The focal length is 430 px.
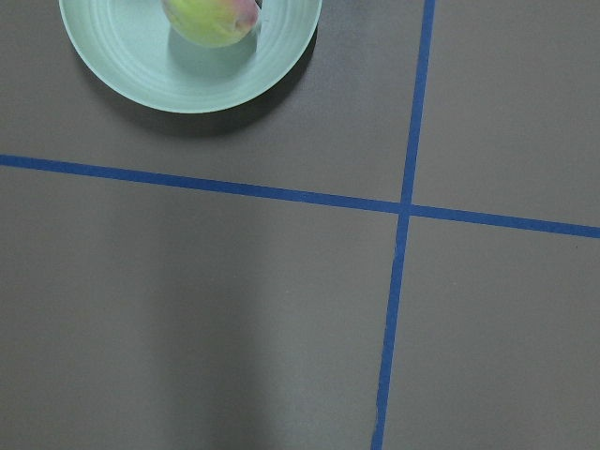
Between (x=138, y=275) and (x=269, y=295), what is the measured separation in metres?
0.12

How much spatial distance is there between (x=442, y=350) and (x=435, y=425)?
70 millimetres

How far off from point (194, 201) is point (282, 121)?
0.11 metres

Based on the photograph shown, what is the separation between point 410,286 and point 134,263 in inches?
10.05

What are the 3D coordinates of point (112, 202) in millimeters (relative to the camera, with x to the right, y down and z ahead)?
(-172, -20, 397)

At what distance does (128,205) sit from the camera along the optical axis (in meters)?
0.40

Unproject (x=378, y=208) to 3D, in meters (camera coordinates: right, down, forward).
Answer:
(0.073, -0.014, 0.403)

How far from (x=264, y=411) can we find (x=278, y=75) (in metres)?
0.30

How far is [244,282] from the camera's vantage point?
1.310 feet

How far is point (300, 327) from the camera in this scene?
40.0 cm

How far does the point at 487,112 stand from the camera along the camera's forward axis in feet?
1.33

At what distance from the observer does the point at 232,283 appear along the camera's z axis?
399mm

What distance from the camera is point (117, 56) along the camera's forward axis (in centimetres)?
38.4

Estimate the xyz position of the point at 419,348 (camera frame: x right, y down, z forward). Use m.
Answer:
(0.111, 0.116, 0.402)

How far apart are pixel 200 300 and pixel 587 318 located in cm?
36.4

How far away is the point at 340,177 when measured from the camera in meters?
0.40

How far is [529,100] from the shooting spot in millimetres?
408

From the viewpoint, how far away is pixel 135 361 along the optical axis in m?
0.40
